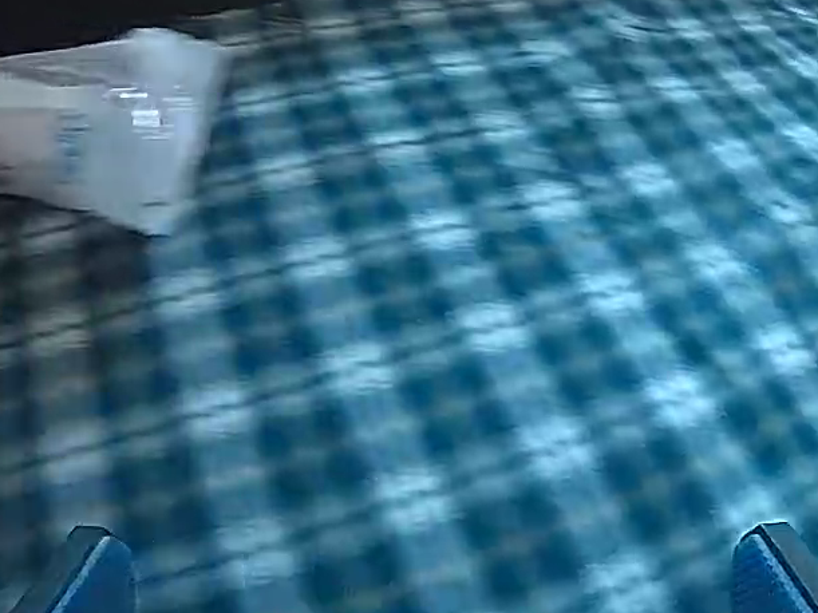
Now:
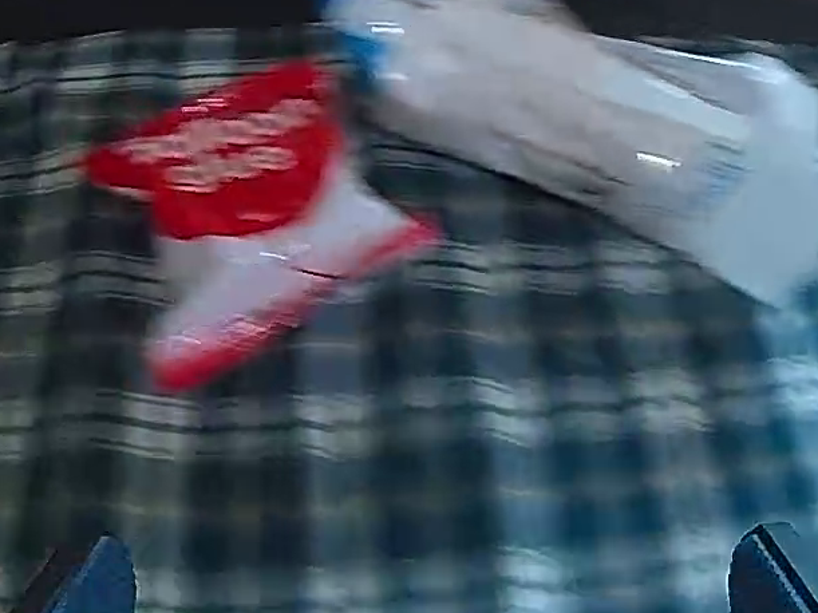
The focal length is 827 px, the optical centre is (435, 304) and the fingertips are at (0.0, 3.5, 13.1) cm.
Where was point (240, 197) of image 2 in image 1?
out of view
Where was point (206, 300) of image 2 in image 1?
out of view
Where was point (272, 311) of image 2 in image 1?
out of view
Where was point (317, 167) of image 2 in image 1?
out of view
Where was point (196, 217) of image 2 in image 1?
out of view
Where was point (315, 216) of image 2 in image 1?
out of view
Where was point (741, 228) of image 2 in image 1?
[109, 179]
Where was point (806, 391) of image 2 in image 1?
[185, 298]
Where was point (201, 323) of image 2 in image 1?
out of view
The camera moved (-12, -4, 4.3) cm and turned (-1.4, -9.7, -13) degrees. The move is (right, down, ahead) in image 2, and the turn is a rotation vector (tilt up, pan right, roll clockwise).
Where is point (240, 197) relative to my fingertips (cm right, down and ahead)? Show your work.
In image 1: out of view, so can't triangulate
Depth ≈ 17.7 cm
Right of the camera ≈ -4.3 cm
Down from the camera ≈ -2.4 cm
From the fingertips = (right, down, depth) - fingertips = (-4.3, -2.4, 17.7) - (0.0, 3.5, 13.1) = (-4.3, -5.9, 4.6) cm
Between the fingers? no
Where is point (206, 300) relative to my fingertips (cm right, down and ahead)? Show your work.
In image 1: out of view, so can't triangulate
Depth ≈ 16.7 cm
Right of the camera ≈ -4.8 cm
Down from the camera ≈ -0.1 cm
From the fingertips = (right, down, depth) - fingertips = (-4.8, -0.1, 16.7) - (0.0, 3.5, 13.1) = (-4.8, -3.6, 3.6) cm
Between the fingers? no
